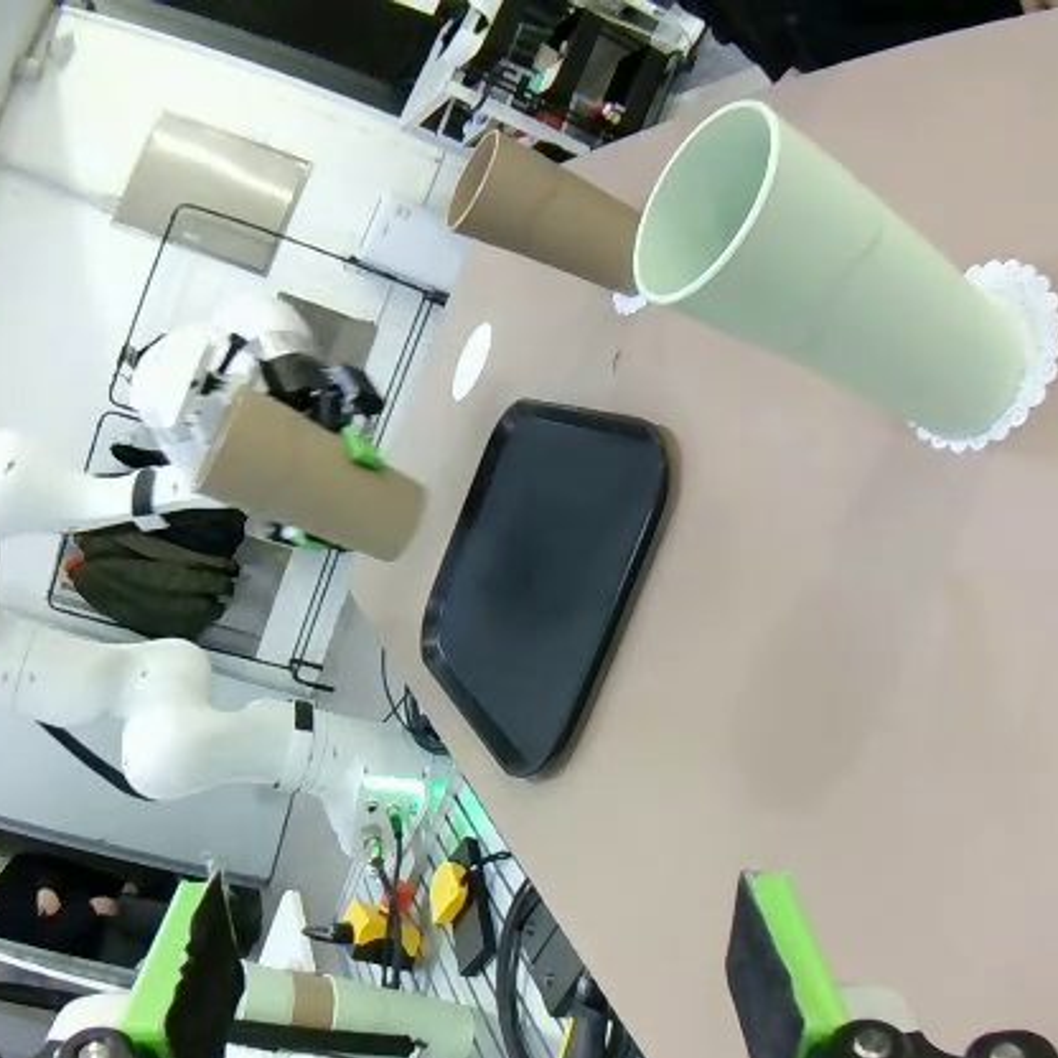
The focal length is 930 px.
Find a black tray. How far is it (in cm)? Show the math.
Location: (537, 583)
Edge pixels: (478, 737), (600, 413)
Size in pixels = sqrt((600 - 478)**2 + (737 - 413)**2) = 346 px
Real size ~ 26.5 cm
Depth = focal length * real size / size in pixels = 930 * 26.5 / 346 = 71.2 cm
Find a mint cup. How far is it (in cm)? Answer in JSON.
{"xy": [764, 240], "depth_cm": 27.4}
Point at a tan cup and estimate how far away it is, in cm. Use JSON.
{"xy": [515, 202], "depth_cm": 61.1}
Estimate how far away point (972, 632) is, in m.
0.33
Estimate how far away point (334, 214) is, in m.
4.07
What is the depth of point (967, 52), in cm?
38.4
